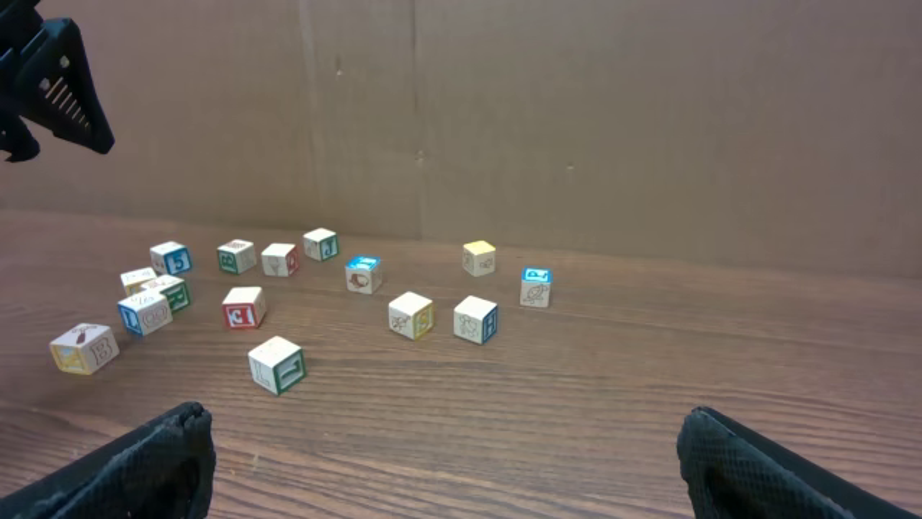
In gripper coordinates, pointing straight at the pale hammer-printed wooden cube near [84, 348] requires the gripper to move down.
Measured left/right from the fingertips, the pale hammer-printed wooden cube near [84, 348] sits 30.9 centimetres to the left.
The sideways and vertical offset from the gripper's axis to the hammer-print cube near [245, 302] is 20.3 centimetres to the left and 15.1 centimetres down.
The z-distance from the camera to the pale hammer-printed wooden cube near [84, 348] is 38.1 centimetres.
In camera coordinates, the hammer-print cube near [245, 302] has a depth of 44.3 centimetres.
